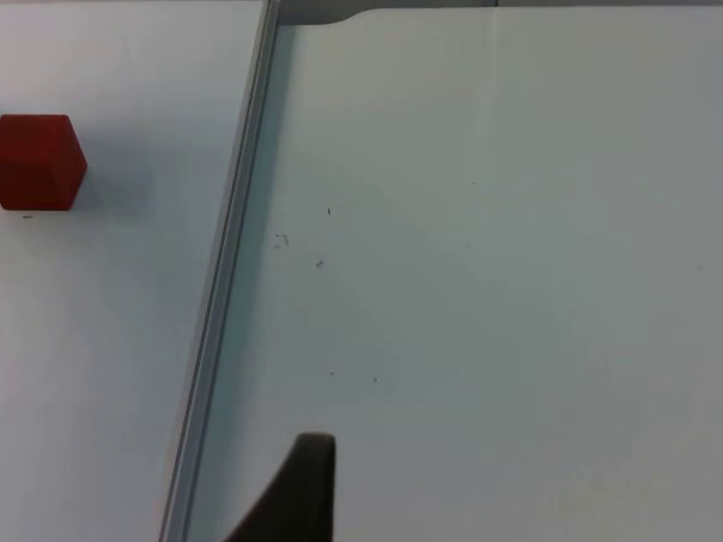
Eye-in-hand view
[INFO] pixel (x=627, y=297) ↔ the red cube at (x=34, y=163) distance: 410 mm
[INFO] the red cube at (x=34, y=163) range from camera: 506 mm
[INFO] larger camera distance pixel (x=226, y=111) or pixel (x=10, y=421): pixel (x=226, y=111)
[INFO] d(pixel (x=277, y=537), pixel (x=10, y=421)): 402 mm
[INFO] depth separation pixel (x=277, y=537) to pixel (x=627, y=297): 402 mm
